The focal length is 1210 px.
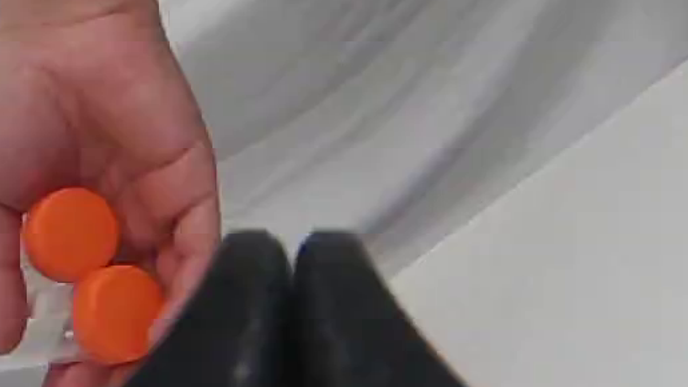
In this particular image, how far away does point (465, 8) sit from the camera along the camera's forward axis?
1.274m

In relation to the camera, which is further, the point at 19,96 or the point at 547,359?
the point at 547,359

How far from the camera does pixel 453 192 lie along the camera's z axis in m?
1.391

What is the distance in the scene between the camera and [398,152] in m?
1.347

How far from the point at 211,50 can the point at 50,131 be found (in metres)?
0.818

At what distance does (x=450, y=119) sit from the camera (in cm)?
133.1

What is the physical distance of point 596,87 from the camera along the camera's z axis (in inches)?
52.99

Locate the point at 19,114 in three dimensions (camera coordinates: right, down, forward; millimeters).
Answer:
(-109, -26, 405)

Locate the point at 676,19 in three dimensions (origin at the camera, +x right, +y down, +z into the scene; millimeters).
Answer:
(351, -185, 1294)

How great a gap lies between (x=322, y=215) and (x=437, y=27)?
0.257 m

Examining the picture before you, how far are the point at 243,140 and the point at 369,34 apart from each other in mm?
177

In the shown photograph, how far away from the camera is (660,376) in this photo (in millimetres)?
520

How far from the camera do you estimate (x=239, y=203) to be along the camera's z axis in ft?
4.461

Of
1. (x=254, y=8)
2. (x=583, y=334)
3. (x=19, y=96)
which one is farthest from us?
(x=254, y=8)

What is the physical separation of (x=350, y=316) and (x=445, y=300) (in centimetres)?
58.2

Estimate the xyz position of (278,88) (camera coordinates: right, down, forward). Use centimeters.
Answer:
(-6.8, -10.8, 126.0)

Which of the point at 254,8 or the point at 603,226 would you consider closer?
the point at 603,226

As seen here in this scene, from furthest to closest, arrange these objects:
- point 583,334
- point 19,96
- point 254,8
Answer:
1. point 254,8
2. point 583,334
3. point 19,96

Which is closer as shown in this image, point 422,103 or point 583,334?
point 583,334

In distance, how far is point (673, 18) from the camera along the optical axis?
50.94 inches

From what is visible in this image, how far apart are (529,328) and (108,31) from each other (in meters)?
0.286

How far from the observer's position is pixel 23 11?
1.346ft

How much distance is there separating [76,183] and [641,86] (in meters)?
1.007
